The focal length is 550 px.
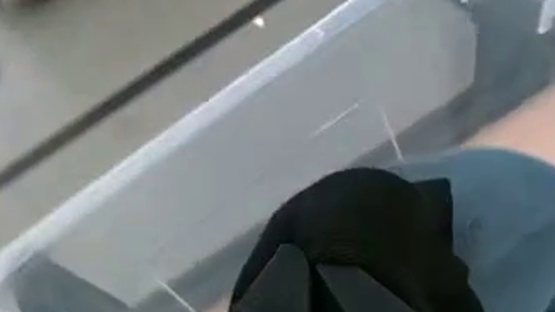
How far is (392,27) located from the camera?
0.724ft

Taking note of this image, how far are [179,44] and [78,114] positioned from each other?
0.380 meters

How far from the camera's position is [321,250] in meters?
0.100

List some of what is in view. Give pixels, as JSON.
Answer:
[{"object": "blue cloth", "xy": [547, 256]}, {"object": "black cloth", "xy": [369, 214]}]

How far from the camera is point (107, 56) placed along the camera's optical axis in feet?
5.852

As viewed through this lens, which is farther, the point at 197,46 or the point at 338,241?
the point at 197,46

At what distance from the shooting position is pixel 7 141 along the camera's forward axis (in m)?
1.739

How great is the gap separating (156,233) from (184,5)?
5.425 feet

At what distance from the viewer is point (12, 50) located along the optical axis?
1.976 meters

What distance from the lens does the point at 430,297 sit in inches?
4.36

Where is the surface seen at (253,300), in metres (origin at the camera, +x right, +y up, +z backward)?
(-0.003, -0.021, -0.079)

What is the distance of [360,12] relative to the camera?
20.8cm

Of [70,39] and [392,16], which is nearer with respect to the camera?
[392,16]

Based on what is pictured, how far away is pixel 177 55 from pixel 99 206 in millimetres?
1529

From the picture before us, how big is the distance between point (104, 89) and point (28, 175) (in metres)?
0.353

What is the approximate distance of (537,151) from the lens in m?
0.314

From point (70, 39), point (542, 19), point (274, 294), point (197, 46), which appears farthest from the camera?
point (70, 39)

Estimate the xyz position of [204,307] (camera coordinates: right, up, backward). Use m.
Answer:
(-0.043, -0.090, -0.322)
